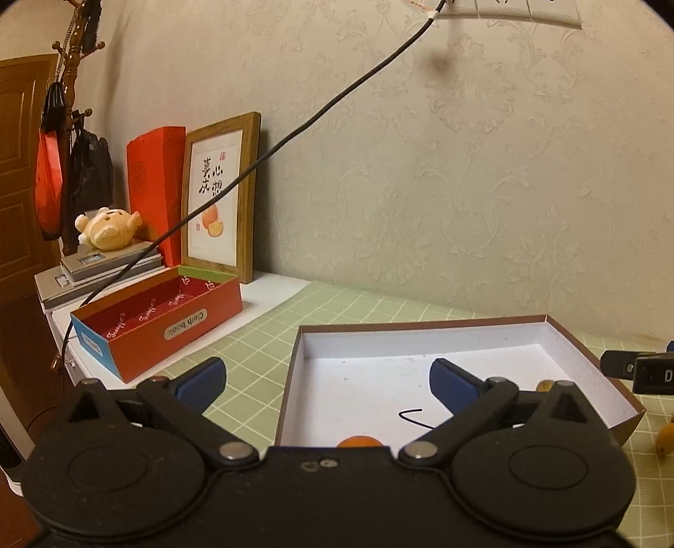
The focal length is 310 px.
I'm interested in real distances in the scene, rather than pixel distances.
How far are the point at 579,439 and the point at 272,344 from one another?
0.379 metres

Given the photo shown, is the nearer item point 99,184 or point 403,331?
point 403,331

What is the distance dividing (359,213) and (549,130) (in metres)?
0.358

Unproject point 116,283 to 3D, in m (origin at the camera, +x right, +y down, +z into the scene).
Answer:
(-0.525, -0.007, 0.638)

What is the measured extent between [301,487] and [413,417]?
0.251m

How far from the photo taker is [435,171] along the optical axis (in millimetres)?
456

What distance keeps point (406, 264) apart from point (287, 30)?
0.539 m

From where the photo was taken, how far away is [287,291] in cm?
57.4

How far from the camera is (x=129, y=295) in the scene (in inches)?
18.46

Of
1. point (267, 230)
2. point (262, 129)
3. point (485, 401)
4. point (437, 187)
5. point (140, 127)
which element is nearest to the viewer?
point (485, 401)

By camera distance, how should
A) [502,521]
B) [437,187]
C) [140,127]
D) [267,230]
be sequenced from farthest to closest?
1. [140,127]
2. [267,230]
3. [437,187]
4. [502,521]

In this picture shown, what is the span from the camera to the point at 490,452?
0.055 meters

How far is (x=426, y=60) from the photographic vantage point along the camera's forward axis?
15.40 inches

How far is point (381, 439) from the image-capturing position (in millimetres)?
249

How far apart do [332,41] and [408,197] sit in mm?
335

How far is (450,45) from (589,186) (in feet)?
0.997

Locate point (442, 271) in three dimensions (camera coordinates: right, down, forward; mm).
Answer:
(187, -24, 503)

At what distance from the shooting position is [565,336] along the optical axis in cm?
30.9

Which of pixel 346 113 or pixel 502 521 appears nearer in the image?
pixel 502 521

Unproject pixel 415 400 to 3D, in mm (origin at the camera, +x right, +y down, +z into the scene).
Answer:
(86, 115, 294)

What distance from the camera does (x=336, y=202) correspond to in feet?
1.855

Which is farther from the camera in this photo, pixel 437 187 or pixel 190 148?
pixel 190 148

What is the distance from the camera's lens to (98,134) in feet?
3.545
